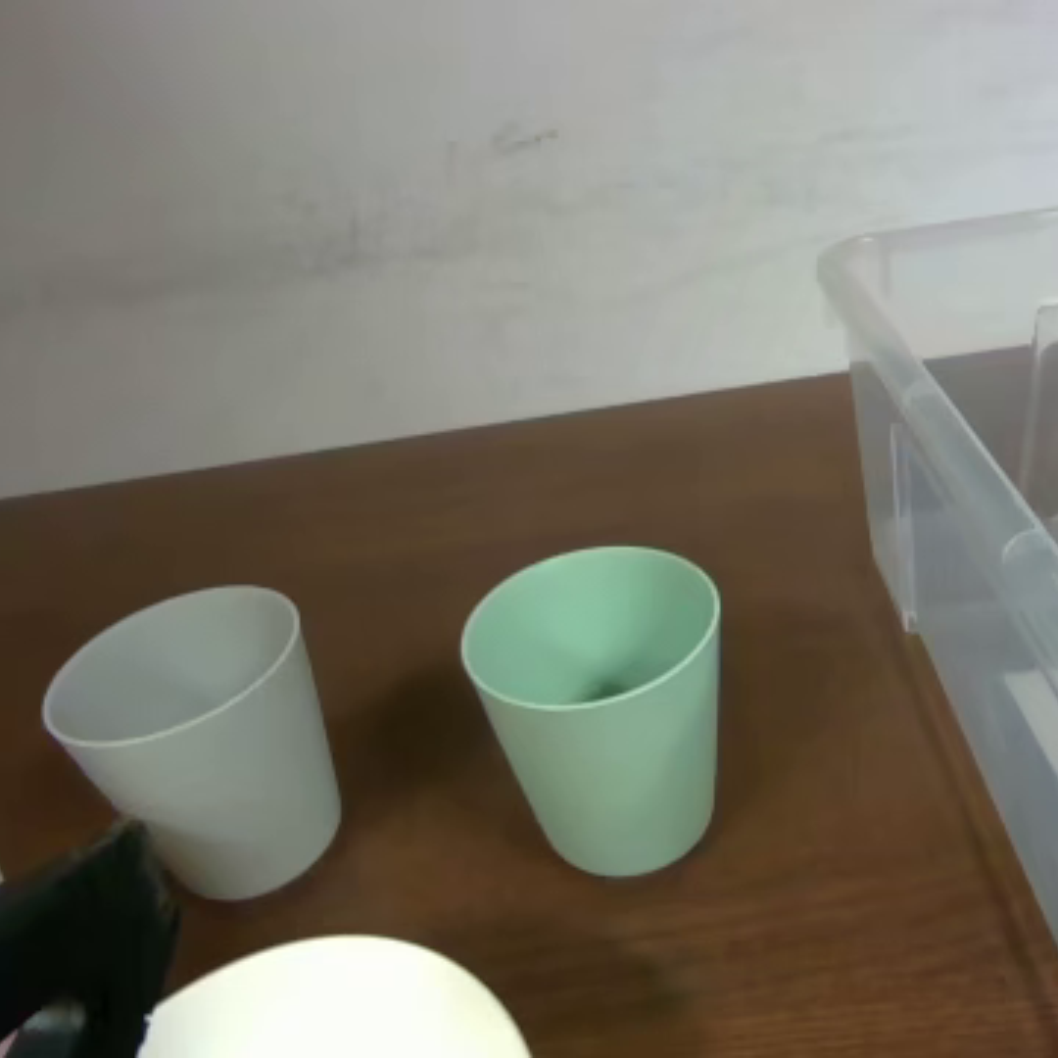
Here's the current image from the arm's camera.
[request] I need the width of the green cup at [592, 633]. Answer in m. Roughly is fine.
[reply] 0.06 m.
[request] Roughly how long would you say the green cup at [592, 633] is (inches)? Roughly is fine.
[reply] 4 in.
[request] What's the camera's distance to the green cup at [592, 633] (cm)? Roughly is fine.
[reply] 33 cm.
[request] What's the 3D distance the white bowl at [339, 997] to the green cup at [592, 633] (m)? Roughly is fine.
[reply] 0.13 m.
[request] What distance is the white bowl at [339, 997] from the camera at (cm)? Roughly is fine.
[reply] 24 cm.
